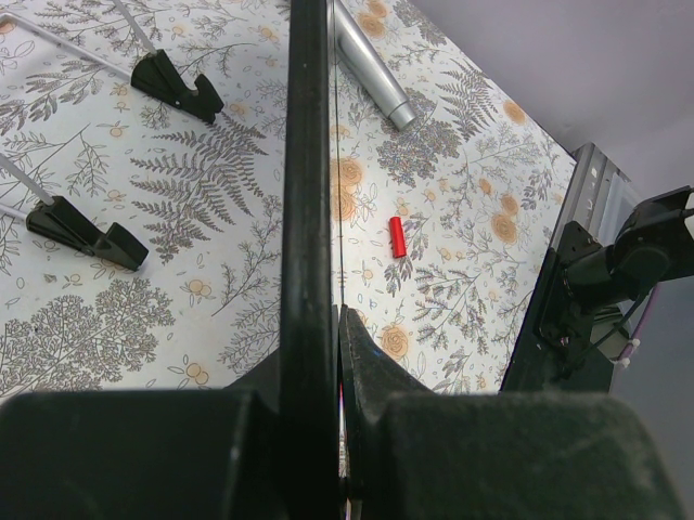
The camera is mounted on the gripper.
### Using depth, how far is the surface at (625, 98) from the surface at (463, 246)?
37.8 cm

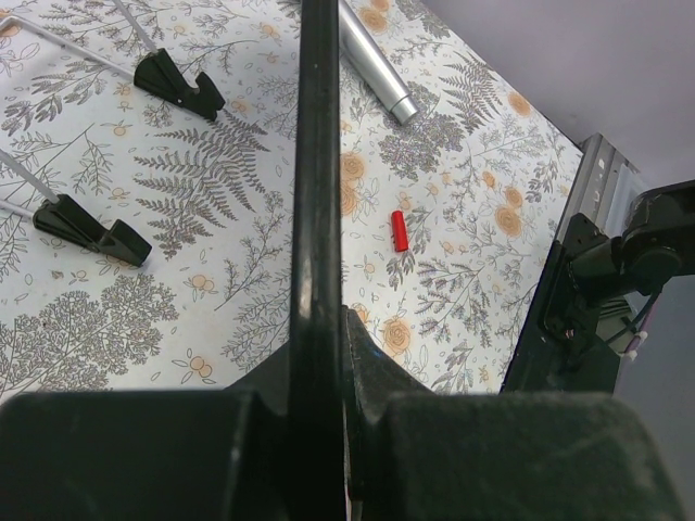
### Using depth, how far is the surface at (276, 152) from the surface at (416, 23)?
32.7 cm

